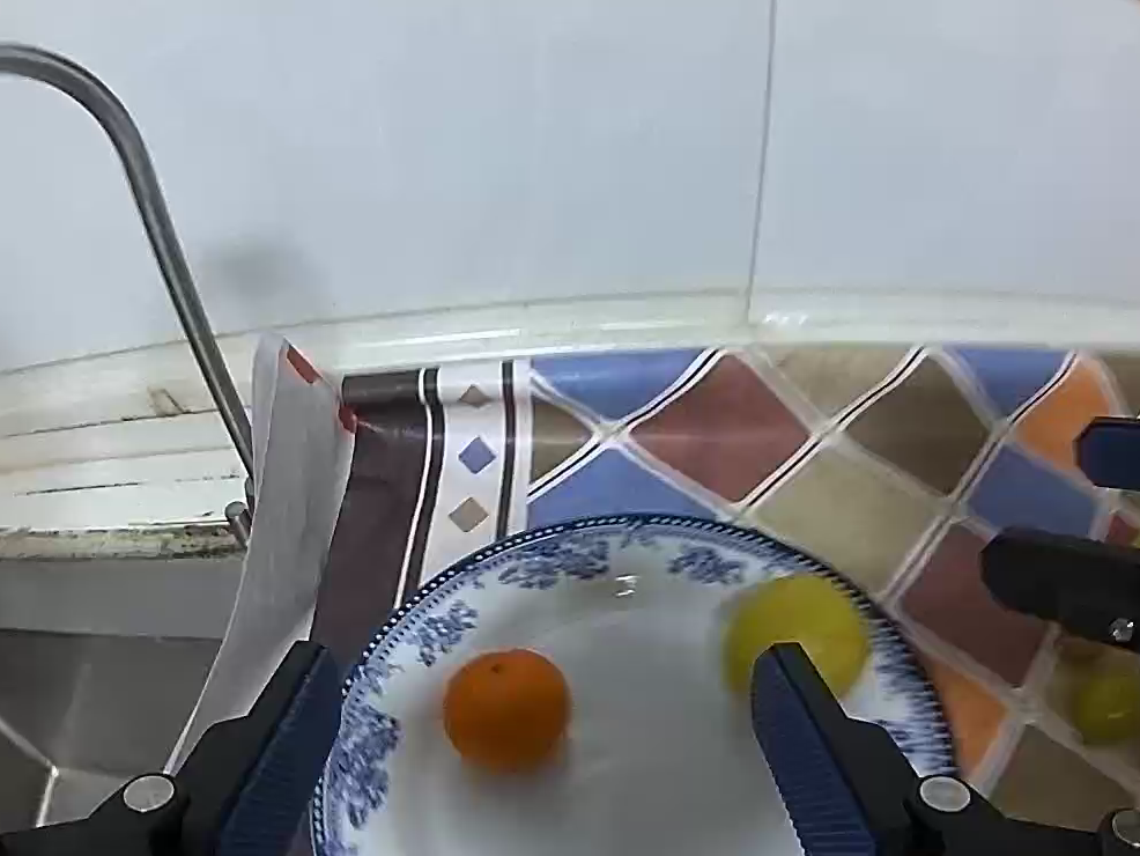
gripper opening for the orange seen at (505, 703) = 0.040 m
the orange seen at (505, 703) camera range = 0.214 m
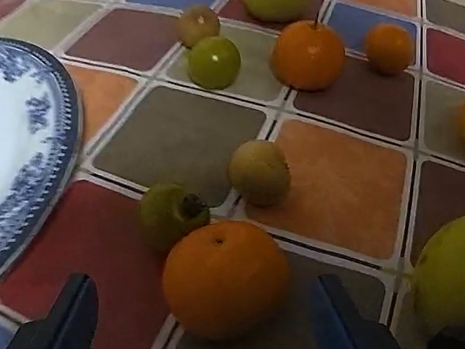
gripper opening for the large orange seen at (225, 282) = 0.041 m
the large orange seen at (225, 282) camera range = 0.131 m
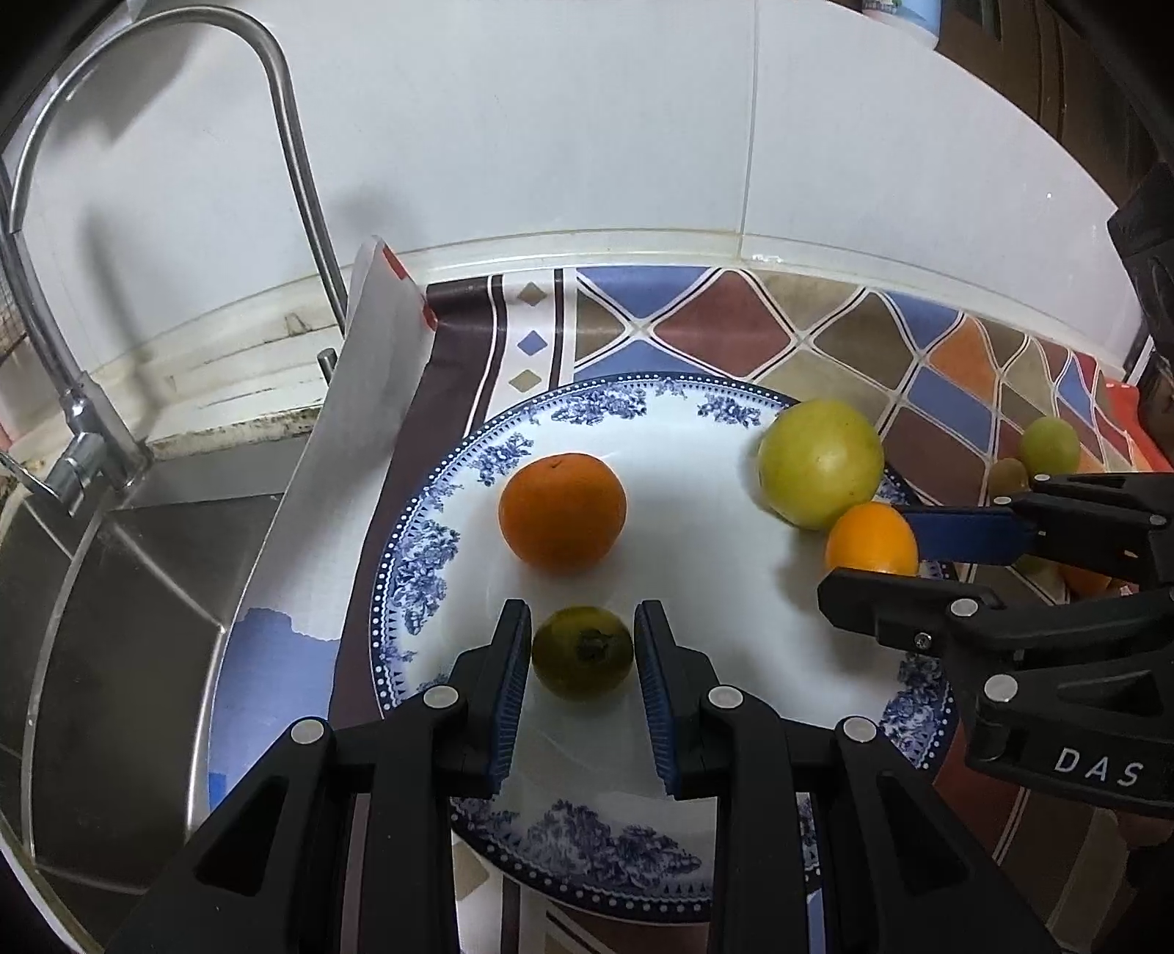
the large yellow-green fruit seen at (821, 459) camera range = 0.140 m
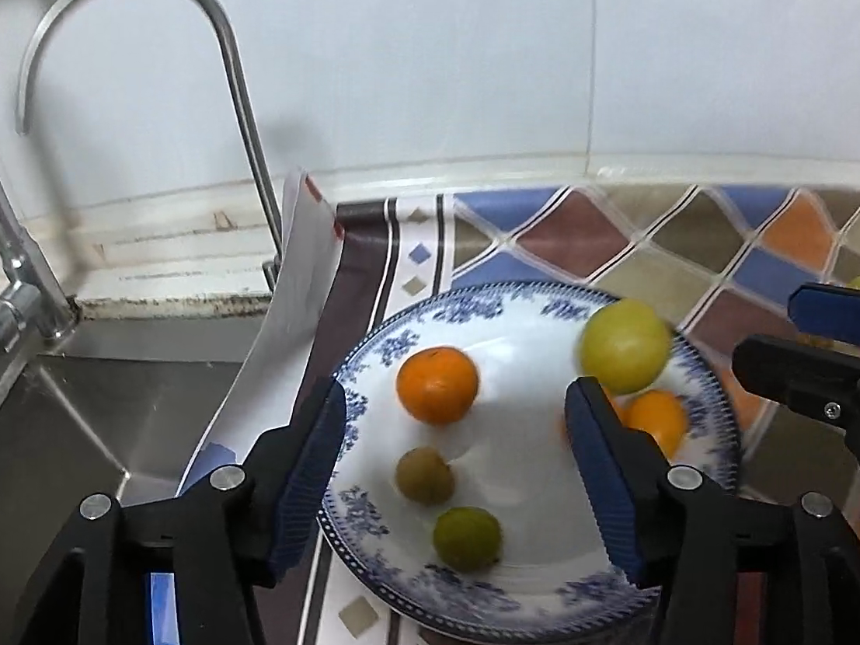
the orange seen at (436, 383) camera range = 0.225 m
